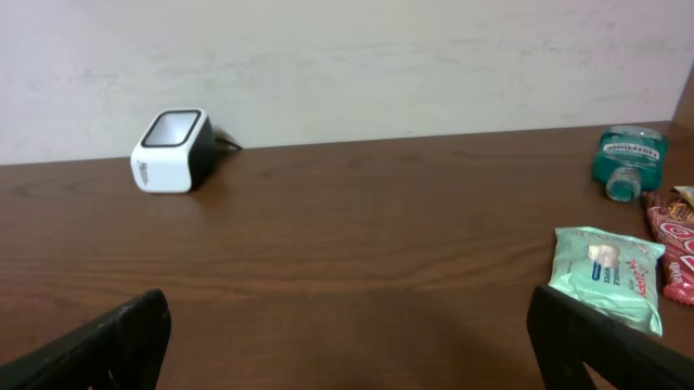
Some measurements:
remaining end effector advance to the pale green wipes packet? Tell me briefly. That'd be 158 mm.
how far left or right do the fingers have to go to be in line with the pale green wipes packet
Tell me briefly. About 206 mm to the right.
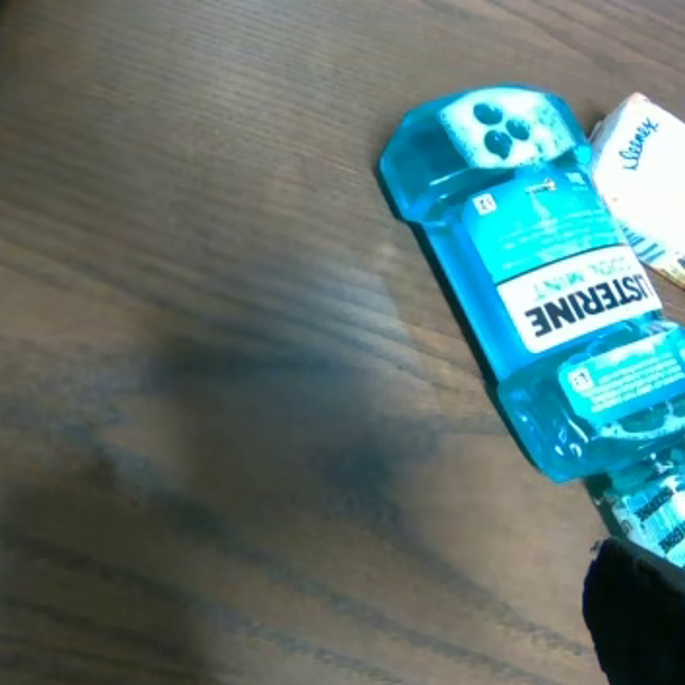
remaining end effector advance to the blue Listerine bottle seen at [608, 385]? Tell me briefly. That'd be 95 mm.
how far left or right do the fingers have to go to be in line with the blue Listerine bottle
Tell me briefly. About 99 mm to the right.
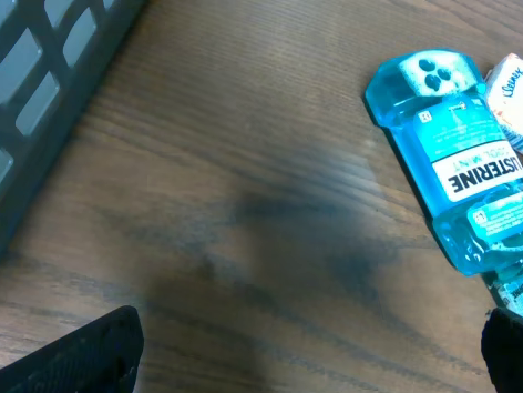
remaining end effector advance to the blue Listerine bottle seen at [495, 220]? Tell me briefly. That'd be 95 mm.
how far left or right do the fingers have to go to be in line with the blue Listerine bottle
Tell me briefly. About 99 mm to the right.
